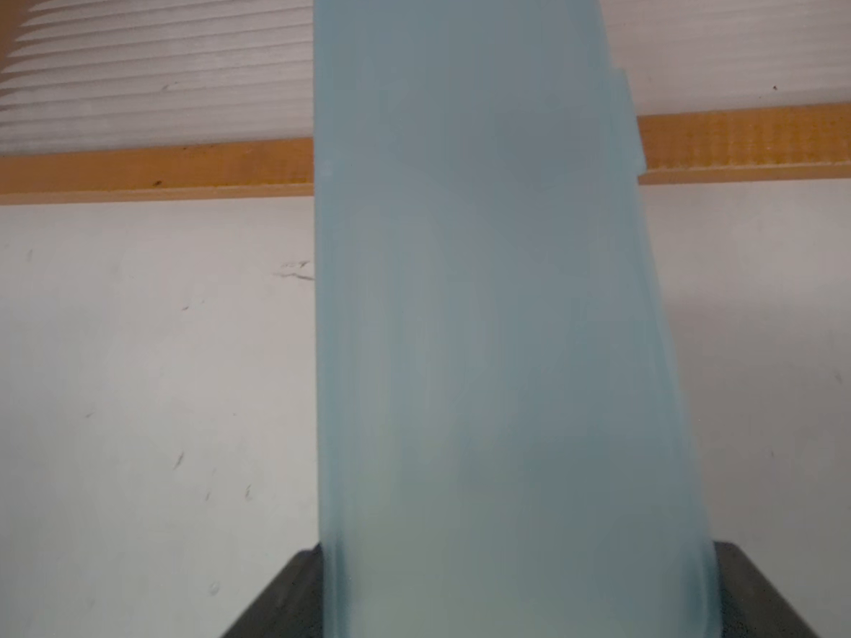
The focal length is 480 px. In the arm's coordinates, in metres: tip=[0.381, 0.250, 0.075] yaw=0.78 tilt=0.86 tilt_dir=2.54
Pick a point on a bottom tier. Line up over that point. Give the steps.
Bottom tier: at (133, 61)
Where the gripper would land: (498, 563)
Gap right in the picture ~ -0.188 m
Gap up in the picture ~ 0.195 m
Picture right, in the arm's axes = (cos(yaw), sin(yaw)) = (cos(0.78), sin(0.78)) = (0.711, 0.703)
Picture up, in the arm's axes = (-sin(yaw), cos(yaw)) = (-0.703, 0.711)
Move = gap right * picture right + gap up * picture up = -0.188 * (0.711, 0.703) + 0.195 * (-0.703, 0.711) = (-0.271, 0.006) m
Goal = tip + move = (0.381, 0.250) + (-0.271, 0.006) = (0.110, 0.256) m
Distance to move = sqrt((-0.271)**2 + 0.006**2) = 0.271 m
Lined up before moving (within 0.02 m)? 0.271 >= 0.02, so no
